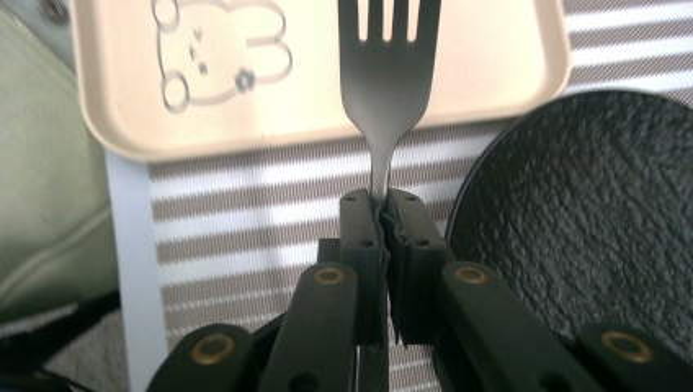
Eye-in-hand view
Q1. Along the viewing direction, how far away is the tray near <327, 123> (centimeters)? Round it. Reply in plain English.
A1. I'd say 20cm.

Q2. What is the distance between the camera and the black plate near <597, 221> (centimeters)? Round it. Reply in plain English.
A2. Somewhere near 20cm.

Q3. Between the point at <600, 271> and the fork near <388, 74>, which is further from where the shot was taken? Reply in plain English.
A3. I think the point at <600, 271>.

